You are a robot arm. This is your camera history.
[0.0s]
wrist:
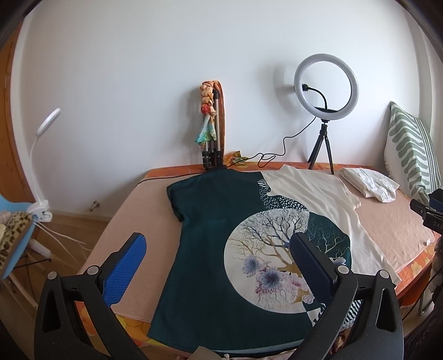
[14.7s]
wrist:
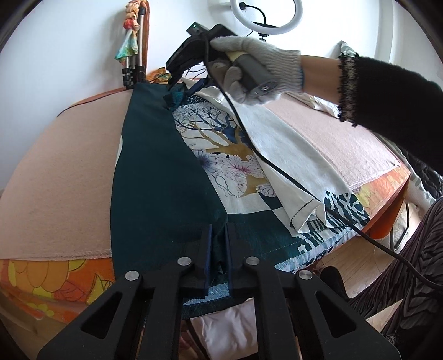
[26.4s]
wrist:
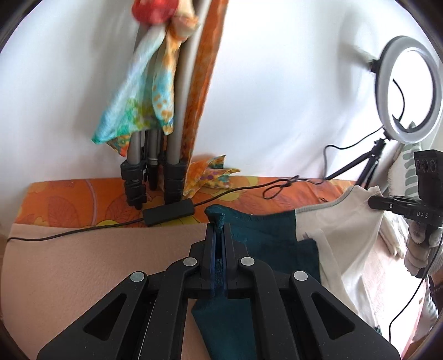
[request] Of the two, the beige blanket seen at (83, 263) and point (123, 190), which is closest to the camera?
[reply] The beige blanket seen at (83, 263), I think.
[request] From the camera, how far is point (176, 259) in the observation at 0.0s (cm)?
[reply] It's 28.4 centimeters away.
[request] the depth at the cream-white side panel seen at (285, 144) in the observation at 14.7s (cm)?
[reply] It's roughly 21.9 centimeters from the lens.
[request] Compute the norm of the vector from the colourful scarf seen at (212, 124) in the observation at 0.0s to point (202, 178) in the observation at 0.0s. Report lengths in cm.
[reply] I get 17.9 centimeters.
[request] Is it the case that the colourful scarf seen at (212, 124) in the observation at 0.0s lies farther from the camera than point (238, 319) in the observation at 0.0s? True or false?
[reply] true
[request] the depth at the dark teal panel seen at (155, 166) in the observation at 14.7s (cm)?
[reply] About 15.7 centimeters.
